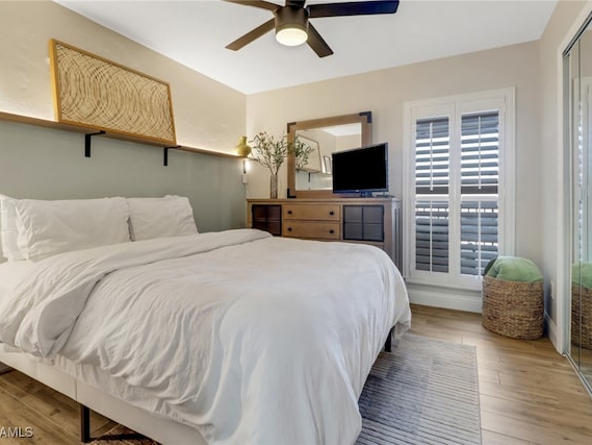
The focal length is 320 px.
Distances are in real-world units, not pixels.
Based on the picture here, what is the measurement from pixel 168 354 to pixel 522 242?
10.7 ft

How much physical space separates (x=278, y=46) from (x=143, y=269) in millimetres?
2560

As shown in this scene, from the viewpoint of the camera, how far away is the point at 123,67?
2.78 metres

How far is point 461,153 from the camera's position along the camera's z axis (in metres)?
3.25

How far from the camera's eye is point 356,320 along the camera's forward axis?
1286 millimetres

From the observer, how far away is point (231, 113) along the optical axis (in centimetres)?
421

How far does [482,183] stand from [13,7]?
4.05 meters

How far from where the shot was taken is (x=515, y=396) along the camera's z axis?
181 cm

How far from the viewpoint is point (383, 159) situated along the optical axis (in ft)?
10.4

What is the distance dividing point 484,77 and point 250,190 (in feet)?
9.86

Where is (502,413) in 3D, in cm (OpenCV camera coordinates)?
(108, 100, 167)

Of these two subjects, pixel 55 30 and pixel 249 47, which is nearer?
pixel 55 30

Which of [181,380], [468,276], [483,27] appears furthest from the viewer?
[468,276]

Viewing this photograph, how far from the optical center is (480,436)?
1493 mm

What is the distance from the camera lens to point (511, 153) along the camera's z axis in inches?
120

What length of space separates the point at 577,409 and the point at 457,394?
59cm

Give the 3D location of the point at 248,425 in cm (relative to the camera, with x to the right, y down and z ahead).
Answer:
(-14, 58, 91)

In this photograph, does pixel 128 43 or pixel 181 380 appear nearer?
pixel 181 380

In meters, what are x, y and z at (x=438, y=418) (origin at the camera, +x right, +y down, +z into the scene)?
(0.72, 0.99, 1.61)

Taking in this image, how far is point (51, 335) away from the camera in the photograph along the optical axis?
134cm

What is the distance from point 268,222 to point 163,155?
1.40 meters

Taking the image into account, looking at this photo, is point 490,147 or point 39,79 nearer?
point 39,79

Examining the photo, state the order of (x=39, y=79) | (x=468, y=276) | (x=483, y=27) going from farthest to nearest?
(x=468, y=276) → (x=483, y=27) → (x=39, y=79)
